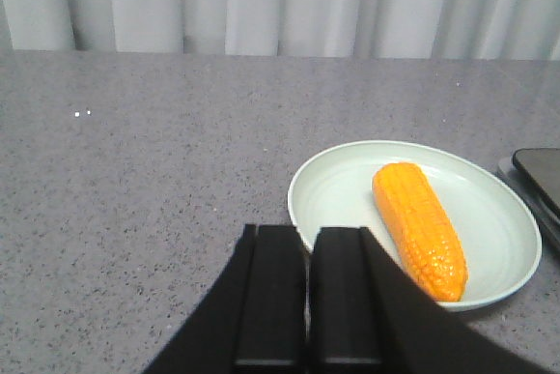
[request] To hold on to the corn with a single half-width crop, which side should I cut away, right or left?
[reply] left
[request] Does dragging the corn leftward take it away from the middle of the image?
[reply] no
